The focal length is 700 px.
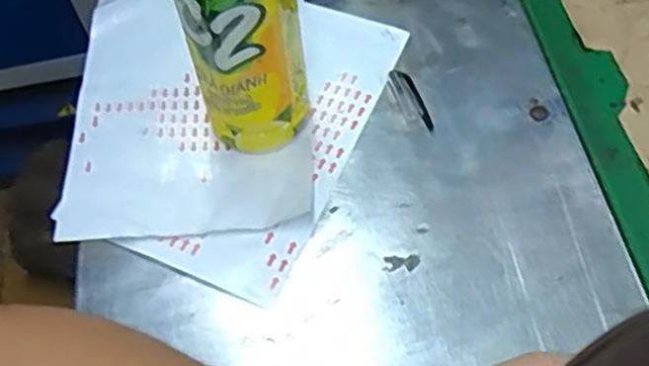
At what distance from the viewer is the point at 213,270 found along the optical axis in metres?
0.39

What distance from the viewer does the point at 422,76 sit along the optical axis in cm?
44.7

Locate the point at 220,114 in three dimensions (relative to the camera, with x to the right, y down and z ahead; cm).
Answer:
(-5.9, -4.0, 39.3)

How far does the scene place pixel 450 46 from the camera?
45.8 cm

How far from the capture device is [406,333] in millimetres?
363

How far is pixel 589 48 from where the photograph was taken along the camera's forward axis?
0.45 meters

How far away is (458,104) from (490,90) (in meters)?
0.02

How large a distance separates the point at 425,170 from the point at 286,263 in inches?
3.87

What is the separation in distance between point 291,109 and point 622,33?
229 mm

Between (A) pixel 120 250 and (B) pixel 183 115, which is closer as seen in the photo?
(A) pixel 120 250

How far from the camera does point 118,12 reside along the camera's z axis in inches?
19.24

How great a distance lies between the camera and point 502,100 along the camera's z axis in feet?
1.42

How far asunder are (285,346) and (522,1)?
28.2 cm

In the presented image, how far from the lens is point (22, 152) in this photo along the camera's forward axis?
51.70 inches

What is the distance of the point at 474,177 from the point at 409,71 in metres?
0.09

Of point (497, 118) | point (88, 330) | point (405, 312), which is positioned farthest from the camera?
point (497, 118)

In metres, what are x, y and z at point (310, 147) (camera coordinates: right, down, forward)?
(-0.009, -0.022, 0.421)

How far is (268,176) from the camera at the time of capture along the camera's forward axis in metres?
0.41

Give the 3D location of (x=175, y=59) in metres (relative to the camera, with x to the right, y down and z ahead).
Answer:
(-0.100, -0.082, 0.456)

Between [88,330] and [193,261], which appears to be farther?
[193,261]

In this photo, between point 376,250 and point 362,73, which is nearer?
point 376,250

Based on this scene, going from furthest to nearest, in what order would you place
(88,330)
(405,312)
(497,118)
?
(497,118) > (405,312) > (88,330)

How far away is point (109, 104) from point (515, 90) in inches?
10.17
